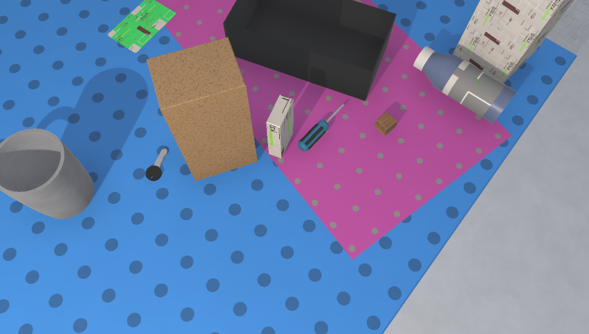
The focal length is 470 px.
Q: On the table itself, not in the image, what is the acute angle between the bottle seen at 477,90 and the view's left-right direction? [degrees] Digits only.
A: 39
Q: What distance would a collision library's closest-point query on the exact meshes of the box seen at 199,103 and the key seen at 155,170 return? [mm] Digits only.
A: 23
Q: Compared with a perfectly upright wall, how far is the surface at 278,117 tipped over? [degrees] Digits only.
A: 90
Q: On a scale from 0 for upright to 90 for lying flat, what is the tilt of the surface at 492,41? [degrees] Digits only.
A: 0
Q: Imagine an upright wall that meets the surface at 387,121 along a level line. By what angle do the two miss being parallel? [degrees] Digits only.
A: 90
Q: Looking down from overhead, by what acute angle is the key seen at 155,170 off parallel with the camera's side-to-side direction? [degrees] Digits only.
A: 62
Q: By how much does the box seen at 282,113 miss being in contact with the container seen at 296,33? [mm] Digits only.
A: 80
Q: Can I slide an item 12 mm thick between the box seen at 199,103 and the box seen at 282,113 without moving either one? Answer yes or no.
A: Yes
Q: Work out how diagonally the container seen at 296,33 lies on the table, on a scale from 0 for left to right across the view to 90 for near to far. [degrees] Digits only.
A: 22
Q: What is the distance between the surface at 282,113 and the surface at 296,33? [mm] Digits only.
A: 192
